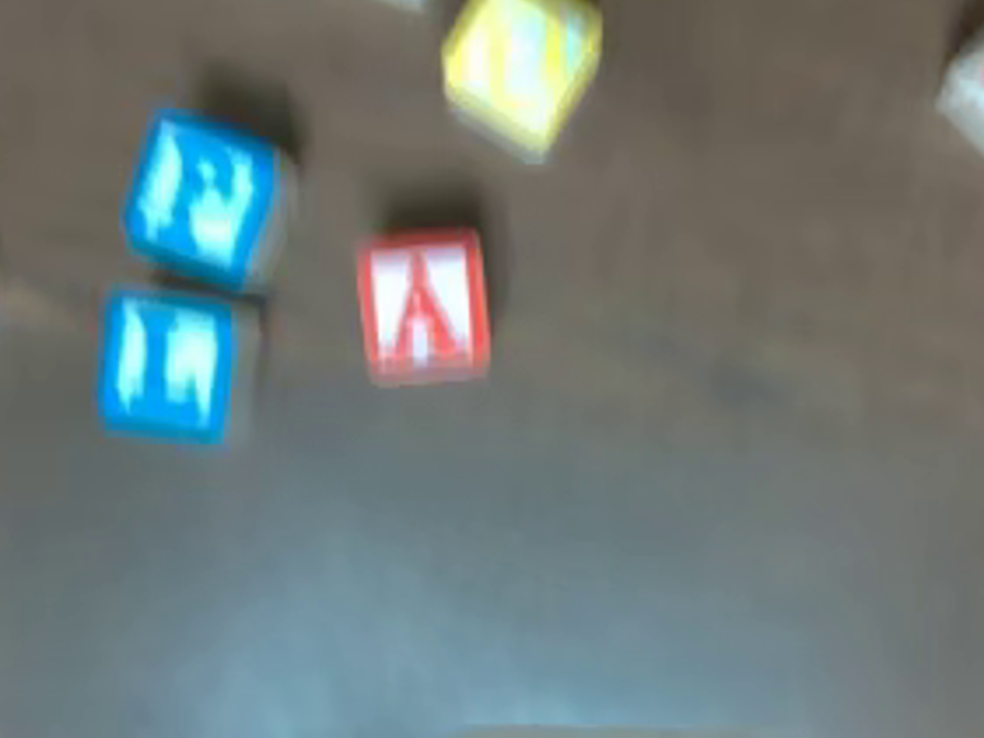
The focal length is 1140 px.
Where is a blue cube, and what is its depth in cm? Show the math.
Location: (173, 337)
Edges: (104, 359), (247, 375)
Apparent size = sqrt((247 - 104)^2 + (375 - 359)^2) = 144 px
Physical size: about 3.4 cm
Depth = focal length * physical size / apparent size = 1140 * 3.4 / 144 = 26.9 cm
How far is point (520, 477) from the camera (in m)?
0.31
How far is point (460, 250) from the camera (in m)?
0.27
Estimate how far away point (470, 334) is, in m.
0.28
